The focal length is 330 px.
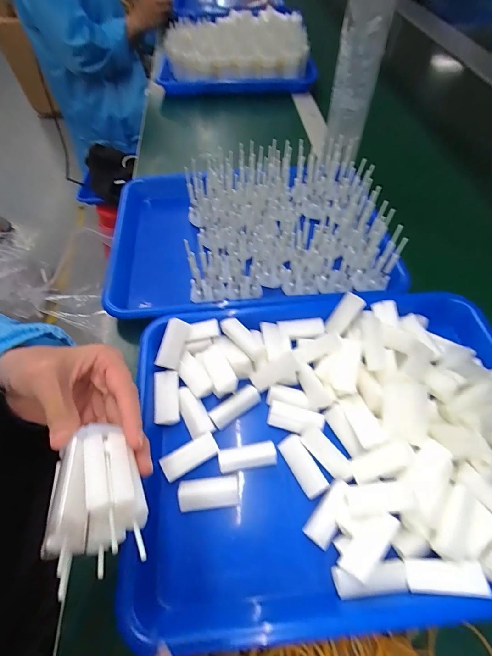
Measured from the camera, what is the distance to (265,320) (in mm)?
331

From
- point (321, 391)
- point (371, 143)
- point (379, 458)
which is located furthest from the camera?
point (371, 143)

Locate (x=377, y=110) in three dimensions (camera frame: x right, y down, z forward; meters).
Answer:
(0.284, -0.471, 0.721)

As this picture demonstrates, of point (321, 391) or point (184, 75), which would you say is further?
point (184, 75)

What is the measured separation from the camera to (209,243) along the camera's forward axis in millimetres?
419

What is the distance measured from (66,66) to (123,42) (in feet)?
0.579

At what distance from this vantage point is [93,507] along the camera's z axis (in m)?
0.161

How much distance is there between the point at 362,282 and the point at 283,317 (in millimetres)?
109

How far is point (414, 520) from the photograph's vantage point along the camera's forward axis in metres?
0.232

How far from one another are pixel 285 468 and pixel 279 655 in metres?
0.109

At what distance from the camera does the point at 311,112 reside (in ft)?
2.020

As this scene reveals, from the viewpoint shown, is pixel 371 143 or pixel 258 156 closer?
pixel 258 156

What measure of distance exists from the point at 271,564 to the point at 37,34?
127.9 centimetres

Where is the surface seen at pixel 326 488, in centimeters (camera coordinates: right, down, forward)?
(6.3, 12.5, 25.9)

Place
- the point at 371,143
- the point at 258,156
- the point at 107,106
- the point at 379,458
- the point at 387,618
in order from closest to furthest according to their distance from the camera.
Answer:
1. the point at 387,618
2. the point at 379,458
3. the point at 258,156
4. the point at 371,143
5. the point at 107,106

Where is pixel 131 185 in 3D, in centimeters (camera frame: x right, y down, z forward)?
(-15.9, -19.8, 46.2)

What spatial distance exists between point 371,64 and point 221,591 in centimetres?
56.1

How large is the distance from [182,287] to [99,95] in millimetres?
985

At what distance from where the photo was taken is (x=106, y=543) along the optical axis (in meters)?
0.177

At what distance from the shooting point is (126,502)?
0.167 meters

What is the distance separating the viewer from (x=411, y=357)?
0.289 metres

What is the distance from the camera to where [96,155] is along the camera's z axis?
95.8 cm

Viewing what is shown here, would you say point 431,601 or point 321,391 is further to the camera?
point 321,391
